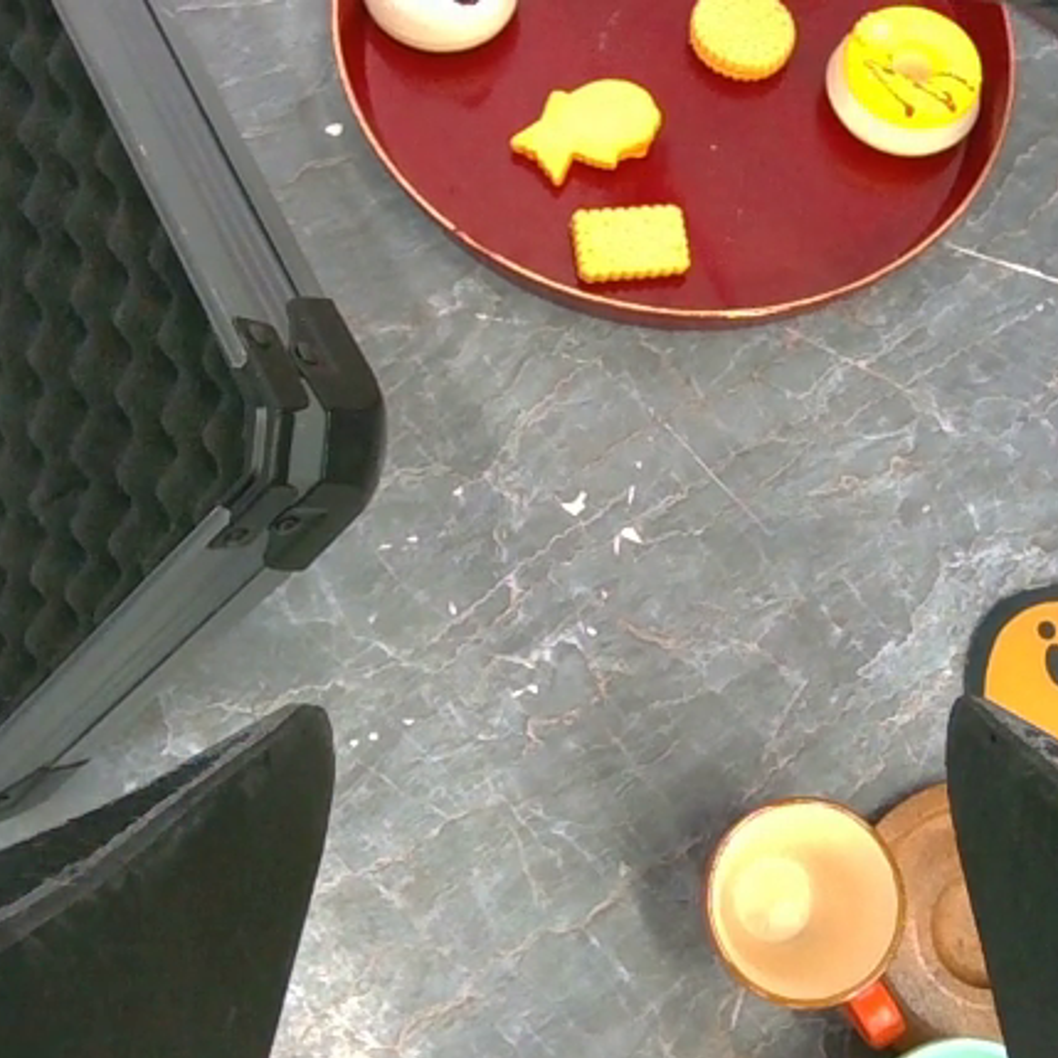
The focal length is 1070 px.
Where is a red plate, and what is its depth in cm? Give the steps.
Position in the image: (817, 210)
Edge pixels: (385, 162), (990, 162)
Apparent size = 990 − 385 = 605 px
Actual size ≈ 26.3 cm
Distance from the camera = focal length × actual size ÷ apparent size = 1070 × 26.3 ÷ 605 = 46.5 cm
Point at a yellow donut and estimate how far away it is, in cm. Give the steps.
Position in the image: (903, 72)
Edge pixels: (829, 65), (976, 94)
Apparent size = √((976 − 829)² + (94 − 65)²) = 150 px
Actual size ≈ 6.6 cm
Distance from the camera = focal length × actual size ÷ apparent size = 1070 × 6.6 ÷ 150 = 47.1 cm
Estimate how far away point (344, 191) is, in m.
0.454
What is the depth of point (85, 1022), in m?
0.083
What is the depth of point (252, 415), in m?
0.228
